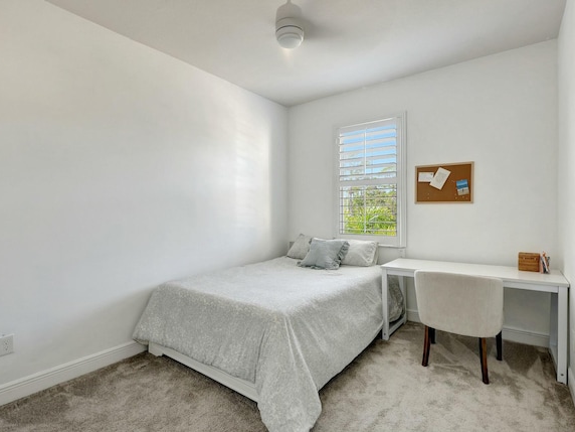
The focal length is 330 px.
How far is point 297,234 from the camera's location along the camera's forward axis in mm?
4174

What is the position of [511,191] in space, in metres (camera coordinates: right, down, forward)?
(1.93, -0.21, 2.77)

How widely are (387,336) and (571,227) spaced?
158cm

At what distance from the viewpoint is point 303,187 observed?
4.11 metres

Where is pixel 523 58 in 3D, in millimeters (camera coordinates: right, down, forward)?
(1977, -1314, 2691)

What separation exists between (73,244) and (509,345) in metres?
3.47

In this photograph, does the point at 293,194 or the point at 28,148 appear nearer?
the point at 28,148

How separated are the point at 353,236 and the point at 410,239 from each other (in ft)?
2.11

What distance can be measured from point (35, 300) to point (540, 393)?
3.24 meters

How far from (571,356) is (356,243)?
6.09 ft

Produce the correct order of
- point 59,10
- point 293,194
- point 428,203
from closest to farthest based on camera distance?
point 59,10, point 428,203, point 293,194

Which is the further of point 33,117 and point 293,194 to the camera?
point 293,194

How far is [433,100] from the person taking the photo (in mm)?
3140

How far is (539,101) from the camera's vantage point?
263 centimetres

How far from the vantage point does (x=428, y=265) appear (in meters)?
2.89

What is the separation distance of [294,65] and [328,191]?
4.79ft

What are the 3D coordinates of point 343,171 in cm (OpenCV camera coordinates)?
(65, -51, 377)

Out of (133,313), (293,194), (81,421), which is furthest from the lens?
(293,194)

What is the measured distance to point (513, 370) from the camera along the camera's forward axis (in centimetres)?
228

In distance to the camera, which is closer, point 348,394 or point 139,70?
point 348,394

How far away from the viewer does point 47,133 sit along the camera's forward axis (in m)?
2.18

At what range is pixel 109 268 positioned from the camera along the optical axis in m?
2.49

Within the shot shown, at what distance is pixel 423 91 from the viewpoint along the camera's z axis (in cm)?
319
